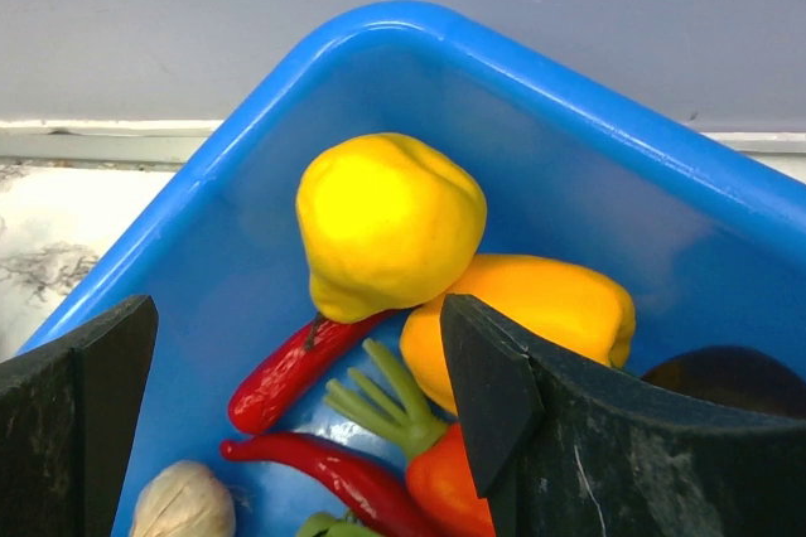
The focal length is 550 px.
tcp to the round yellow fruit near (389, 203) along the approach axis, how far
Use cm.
4.1cm
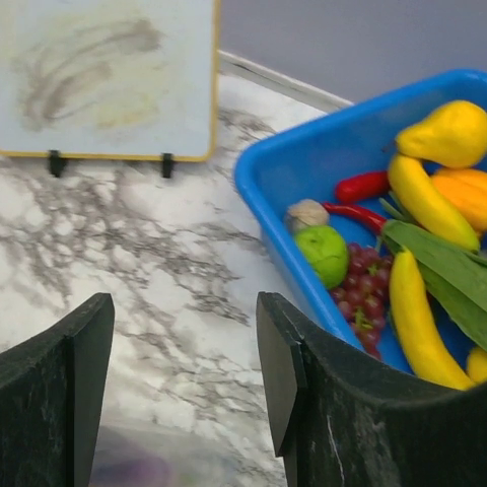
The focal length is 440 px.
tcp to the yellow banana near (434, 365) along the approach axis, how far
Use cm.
8.9cm
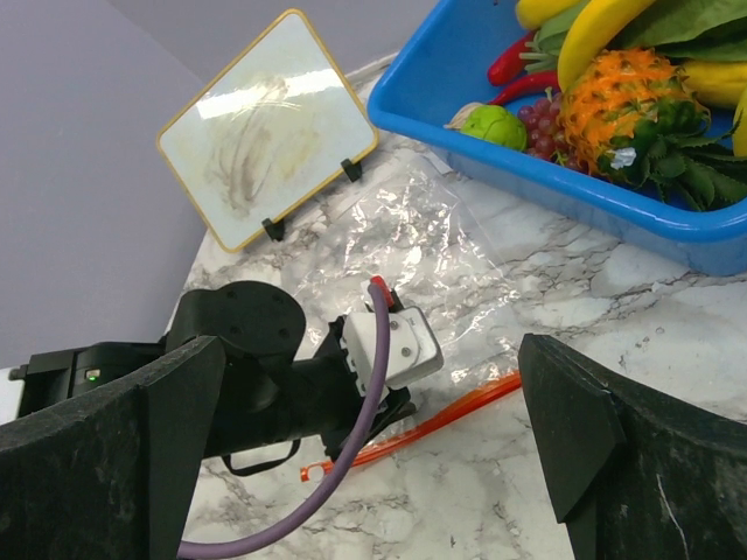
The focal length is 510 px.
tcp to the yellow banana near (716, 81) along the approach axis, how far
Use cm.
28.3cm
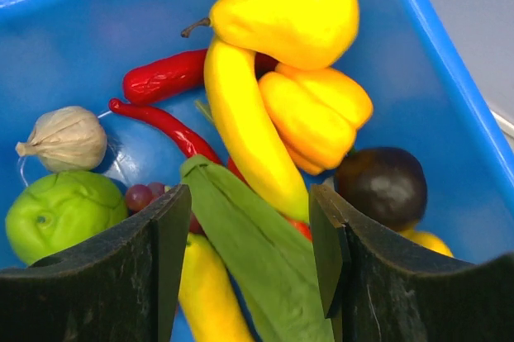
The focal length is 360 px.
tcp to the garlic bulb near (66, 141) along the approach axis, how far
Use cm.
6.8cm
